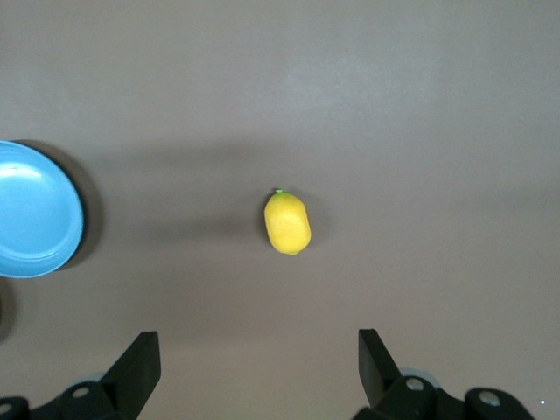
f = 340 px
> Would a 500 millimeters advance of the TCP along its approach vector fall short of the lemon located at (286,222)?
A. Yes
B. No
B. No
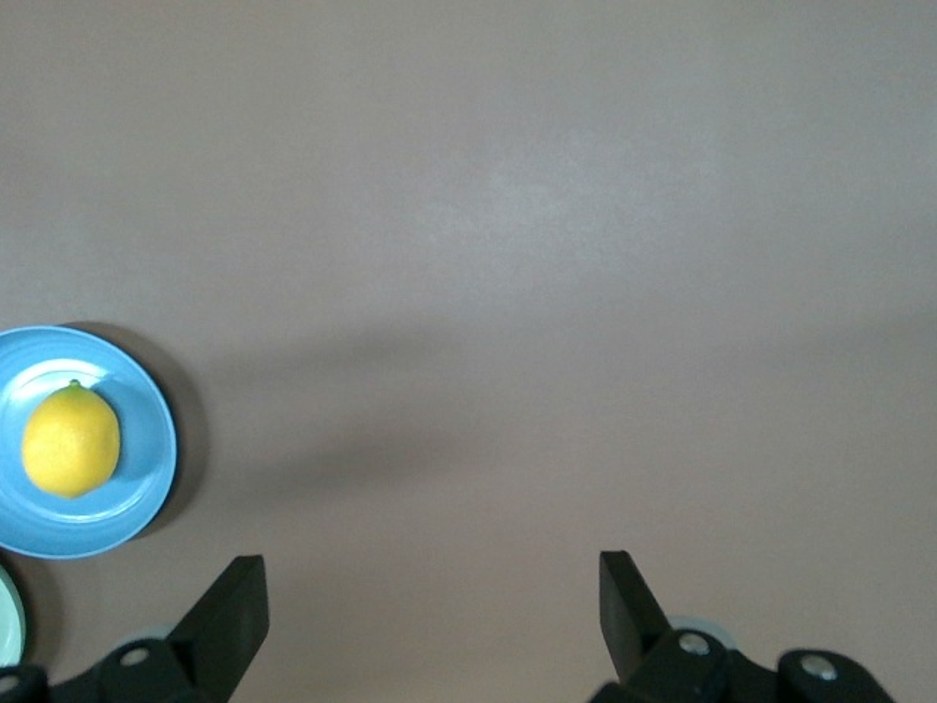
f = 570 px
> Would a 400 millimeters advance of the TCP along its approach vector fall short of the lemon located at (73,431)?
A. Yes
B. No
B. No
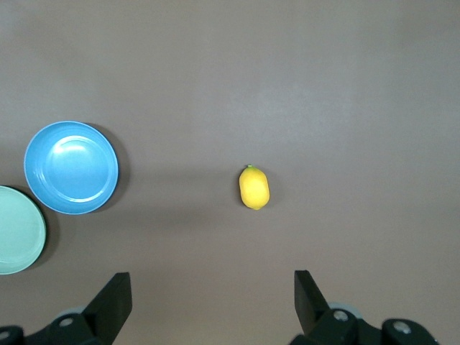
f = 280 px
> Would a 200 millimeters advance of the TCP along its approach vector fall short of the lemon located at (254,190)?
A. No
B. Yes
B. Yes
